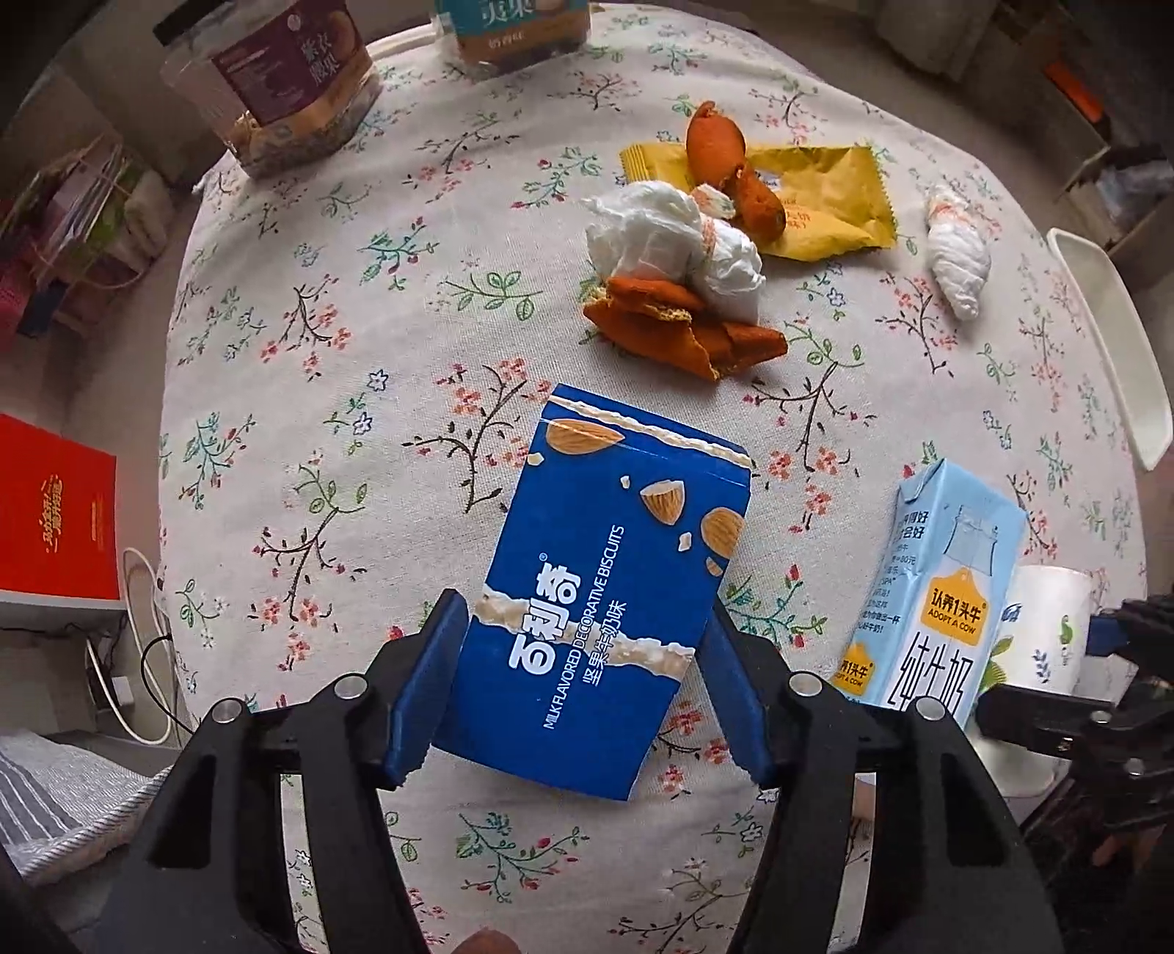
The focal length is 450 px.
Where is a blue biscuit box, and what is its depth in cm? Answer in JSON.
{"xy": [602, 588], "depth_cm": 10.2}
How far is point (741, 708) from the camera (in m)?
0.076
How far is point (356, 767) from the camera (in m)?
0.055
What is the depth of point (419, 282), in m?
0.171
